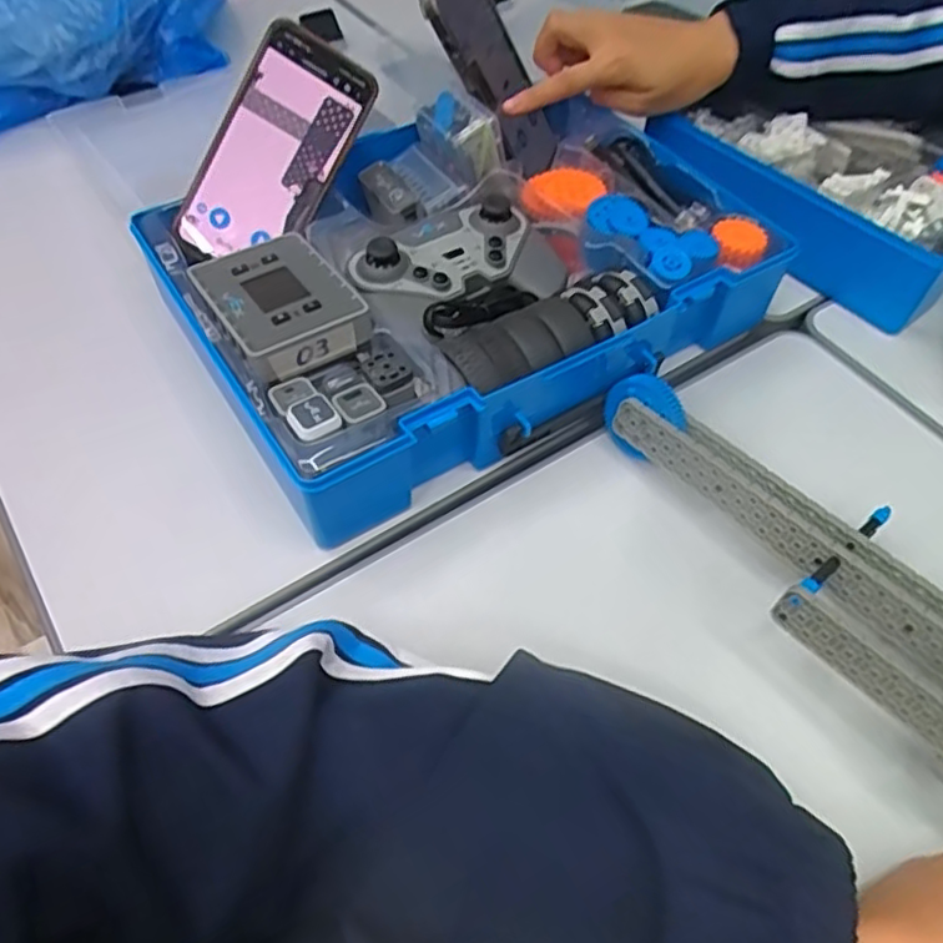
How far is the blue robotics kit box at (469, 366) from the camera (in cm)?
50.7
